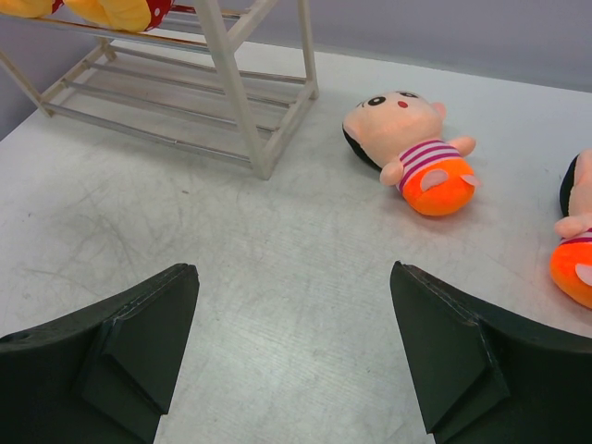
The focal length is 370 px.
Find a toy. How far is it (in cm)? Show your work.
Location: (393, 129)
Opposite edges: (372, 98), (466, 203)
Apparent size = √((466 - 372)² + (203 - 98)²) = 141 px
Actual size ≈ 16.2 cm
Distance from the camera = focal length · actual size / apparent size = 370 · 16.2 / 141 = 42.5 cm
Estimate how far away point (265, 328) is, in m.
0.385
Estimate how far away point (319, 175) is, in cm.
49.0
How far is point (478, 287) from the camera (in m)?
0.379
